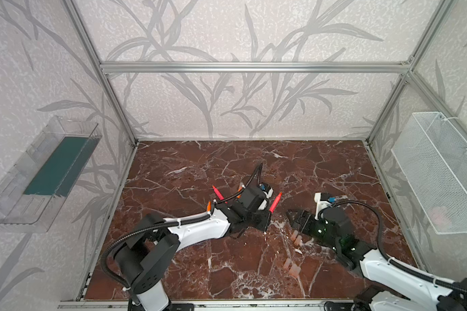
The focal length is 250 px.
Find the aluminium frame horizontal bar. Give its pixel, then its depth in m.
(105, 67), 0.954 m
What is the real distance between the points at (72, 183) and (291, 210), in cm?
64.4
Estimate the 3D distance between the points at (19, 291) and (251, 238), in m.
0.68
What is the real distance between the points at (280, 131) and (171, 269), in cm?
79.2
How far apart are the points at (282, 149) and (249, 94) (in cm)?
30.4
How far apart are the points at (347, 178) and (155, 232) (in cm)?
87.4
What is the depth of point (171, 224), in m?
0.51
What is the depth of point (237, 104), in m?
1.13
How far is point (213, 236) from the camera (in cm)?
61.1
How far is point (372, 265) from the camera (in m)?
0.58
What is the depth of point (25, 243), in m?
0.66
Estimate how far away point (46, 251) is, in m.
0.73
